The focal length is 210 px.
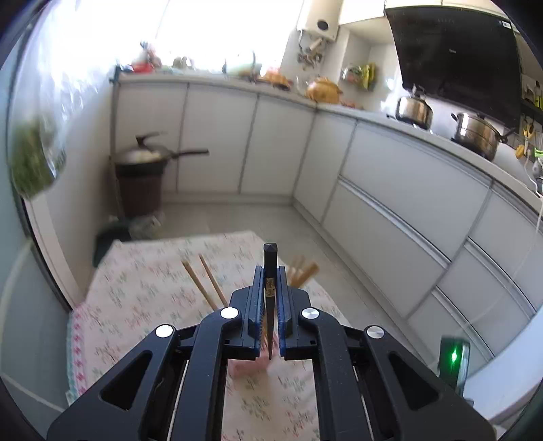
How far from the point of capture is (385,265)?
812 millimetres

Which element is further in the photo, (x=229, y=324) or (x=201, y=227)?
(x=201, y=227)

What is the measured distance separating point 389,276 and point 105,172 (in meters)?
1.44

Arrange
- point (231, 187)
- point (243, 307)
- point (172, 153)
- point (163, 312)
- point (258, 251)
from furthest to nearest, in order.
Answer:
point (231, 187) → point (172, 153) → point (258, 251) → point (163, 312) → point (243, 307)

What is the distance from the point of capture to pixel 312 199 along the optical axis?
130.6 cm

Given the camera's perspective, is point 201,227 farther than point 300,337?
Yes

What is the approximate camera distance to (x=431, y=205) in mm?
607

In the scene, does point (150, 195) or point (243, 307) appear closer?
point (243, 307)

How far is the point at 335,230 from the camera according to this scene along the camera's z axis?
1.13 metres

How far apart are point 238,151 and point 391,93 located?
48.74 inches

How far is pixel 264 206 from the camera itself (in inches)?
58.12

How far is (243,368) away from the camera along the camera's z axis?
0.890 ft

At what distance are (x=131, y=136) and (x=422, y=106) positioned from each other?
1567 millimetres

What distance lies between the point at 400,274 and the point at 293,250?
0.57m

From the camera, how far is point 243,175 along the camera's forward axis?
1305mm

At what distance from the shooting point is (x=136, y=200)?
84.7cm

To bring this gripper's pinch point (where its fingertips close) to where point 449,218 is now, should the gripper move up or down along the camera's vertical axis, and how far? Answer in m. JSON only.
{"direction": "up", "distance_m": 0.047}

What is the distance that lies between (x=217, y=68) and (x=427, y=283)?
190.3cm

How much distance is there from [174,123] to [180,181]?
1.172ft

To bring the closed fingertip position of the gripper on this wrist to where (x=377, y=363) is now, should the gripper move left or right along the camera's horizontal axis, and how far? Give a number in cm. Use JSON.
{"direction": "right", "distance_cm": 3.3}

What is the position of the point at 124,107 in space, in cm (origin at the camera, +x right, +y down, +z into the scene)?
(-77.6, -60.5, 77.3)

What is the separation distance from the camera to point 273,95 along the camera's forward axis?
1.06 m

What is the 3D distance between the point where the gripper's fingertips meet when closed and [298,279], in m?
0.17

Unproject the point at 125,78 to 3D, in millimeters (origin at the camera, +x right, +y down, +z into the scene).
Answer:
(-750, -735, 679)

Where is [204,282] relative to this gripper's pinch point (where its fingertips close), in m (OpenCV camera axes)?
(-0.155, 0.107, 0.326)

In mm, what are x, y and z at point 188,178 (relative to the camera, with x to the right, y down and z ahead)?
(-498, -261, 1168)

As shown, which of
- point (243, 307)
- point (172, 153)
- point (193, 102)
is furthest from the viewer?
point (193, 102)
